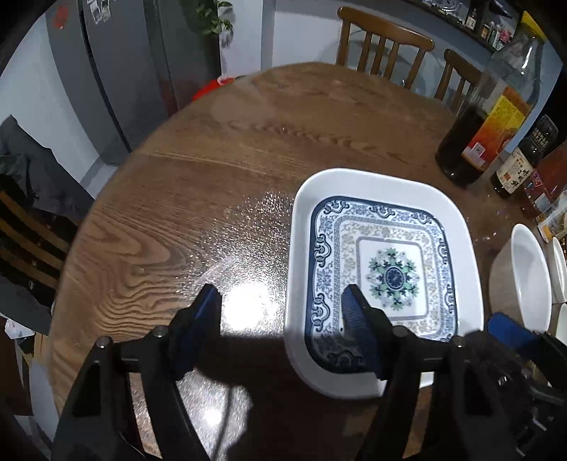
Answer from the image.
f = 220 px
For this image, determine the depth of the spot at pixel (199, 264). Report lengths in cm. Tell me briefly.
About 13.1 centimeters.

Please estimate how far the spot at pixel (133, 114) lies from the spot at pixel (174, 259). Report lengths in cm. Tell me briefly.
Around 105.9 centimeters, point to point.

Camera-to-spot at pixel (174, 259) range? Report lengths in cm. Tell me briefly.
Roughly 13.1 centimeters.

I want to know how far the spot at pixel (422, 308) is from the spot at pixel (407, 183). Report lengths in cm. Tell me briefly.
It's about 10.0 centimeters.

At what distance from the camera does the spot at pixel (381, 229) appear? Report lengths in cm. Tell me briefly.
Roughly 15.0 centimeters from the viewpoint.

